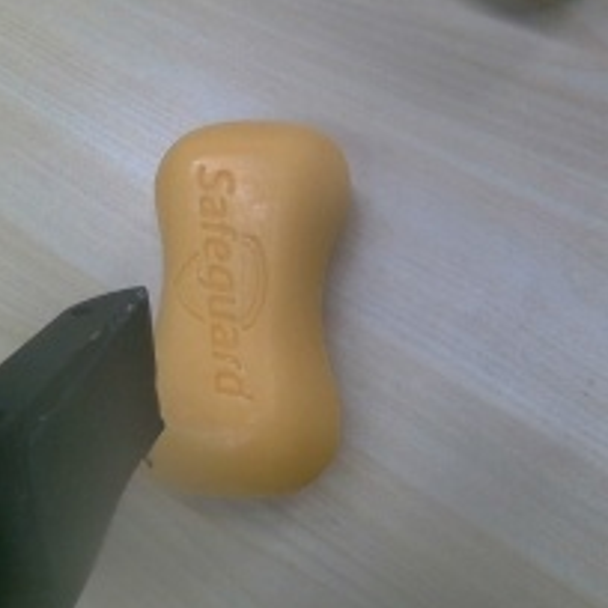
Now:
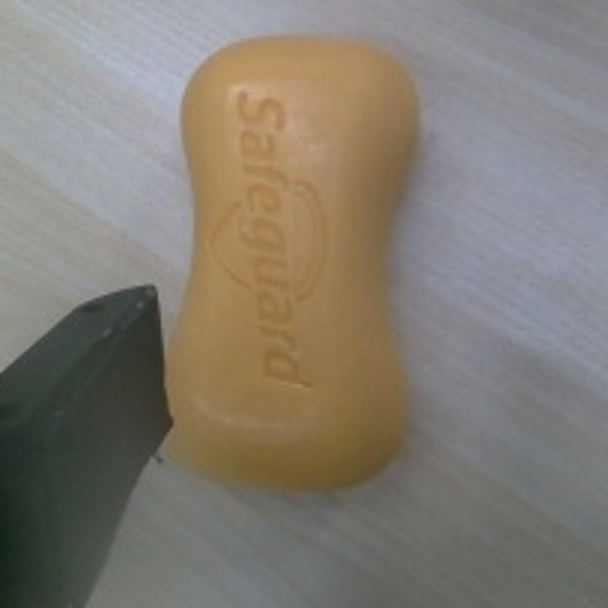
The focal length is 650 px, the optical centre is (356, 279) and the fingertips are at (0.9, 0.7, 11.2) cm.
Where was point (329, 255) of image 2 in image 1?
[269, 292]
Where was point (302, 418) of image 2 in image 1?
[246, 425]
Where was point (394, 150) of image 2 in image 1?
[327, 209]
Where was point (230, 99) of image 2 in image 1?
[192, 171]
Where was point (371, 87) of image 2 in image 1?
[307, 159]
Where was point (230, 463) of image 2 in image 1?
[185, 471]
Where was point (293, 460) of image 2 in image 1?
[238, 464]
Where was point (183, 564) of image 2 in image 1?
[150, 576]
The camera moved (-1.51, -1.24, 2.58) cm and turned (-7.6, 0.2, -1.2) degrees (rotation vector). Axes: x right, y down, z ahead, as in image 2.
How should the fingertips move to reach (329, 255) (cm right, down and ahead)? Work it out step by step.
In image 1: (269, 292)
Lens distortion: small
With the camera's turn undone = (269, 292) rotated by (7.6, -0.2, 1.2) degrees = (267, 204)
Disparity in x = 267 − 329 = -62 px
Pixels from centre = 267 − 356 = -89 px
Depth = (focal length × move right − pixels from centre × move ahead) ÷ disparity = (650 × (-1.51) − (-89) × 2.58) ÷ (-62) = (-981.5 − (-229.62)) ÷ (-62) = -751.88 ÷ (-62) = 12.1 cm
Right of the camera = (x − centre x) × depth ÷ focal length = (329 − 356) × 12.1 ÷ 650 = -0.5 cm
Down from the camera = (y − centre y) × depth ÷ focal length = (255 − 279) × 12.1 ÷ 650 = -0.4 cm
Offset = (right, down, depth) − fingertips = (-0.5, -0.4, 12.1) − (0.9, 0.7, 11.2) = (-1.4, -1.1, 0.9) cm
Would closing now pinch that exact spot? maybe
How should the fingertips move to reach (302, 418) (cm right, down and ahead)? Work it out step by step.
In image 1: (246, 425)
Lens distortion: small
With the camera's turn undone = (246, 425) rotated by (7.6, -0.2, 1.2) degrees = (244, 334)
Disparity in y = 334 − 418 = -84 px
Pixels from centre = 334 − 279 = 55 px
Depth = (focal length × move down − pixels from centre × move ahead) ÷ disparity = (650 × (-1.24) − 55 × 2.58) ÷ (-84) = (-806 − 141.9) ÷ (-84) = -947.9 ÷ (-84) = 11.3 cm
Right of the camera = (x − centre x) × depth ÷ focal length = (302 − 356) × 11.3 ÷ 650 = -0.9 cm
Down from the camera = (y − centre y) × depth ÷ focal length = (418 − 279) × 11.3 ÷ 650 = 2.4 cm
Offset = (right, down, depth) − fingertips = (-0.9, 2.4, 11.3) − (0.9, 0.7, 11.2) = (-1.8, 1.7, 0.1) cm
Would closing now pinch that exact spot? maybe
